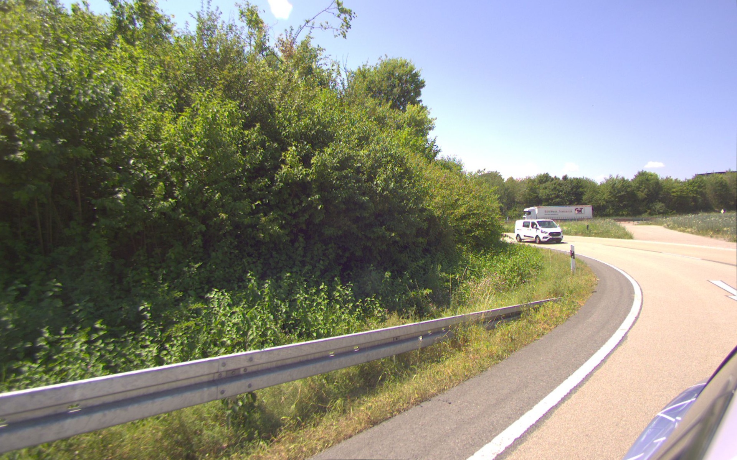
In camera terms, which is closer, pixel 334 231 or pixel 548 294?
pixel 334 231

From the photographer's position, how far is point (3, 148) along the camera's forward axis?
466 centimetres

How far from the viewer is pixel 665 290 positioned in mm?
9204

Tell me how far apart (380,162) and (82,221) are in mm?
5707

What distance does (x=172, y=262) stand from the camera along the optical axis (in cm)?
614

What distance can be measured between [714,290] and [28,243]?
45.4 ft

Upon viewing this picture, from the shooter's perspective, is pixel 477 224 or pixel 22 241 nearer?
pixel 22 241

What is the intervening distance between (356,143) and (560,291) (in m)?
6.04

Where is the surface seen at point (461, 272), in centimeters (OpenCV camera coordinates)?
(252, 117, 985)

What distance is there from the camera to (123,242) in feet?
20.6

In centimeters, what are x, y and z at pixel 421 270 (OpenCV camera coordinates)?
(148, 110, 975)

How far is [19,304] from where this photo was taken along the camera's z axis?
4090mm

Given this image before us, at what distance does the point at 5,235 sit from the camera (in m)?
5.57

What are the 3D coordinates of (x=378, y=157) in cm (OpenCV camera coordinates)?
(35, -149, 866)

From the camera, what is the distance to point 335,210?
799cm

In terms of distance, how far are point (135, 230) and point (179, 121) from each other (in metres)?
1.72

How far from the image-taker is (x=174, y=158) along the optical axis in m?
6.35

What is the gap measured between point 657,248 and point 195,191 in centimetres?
2537

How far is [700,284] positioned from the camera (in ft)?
32.6

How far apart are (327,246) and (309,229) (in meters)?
0.54

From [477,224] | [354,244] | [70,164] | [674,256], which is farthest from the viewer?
[674,256]

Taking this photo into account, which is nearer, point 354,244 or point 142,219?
point 142,219

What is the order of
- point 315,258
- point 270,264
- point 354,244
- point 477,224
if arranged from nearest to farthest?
1. point 270,264
2. point 315,258
3. point 354,244
4. point 477,224
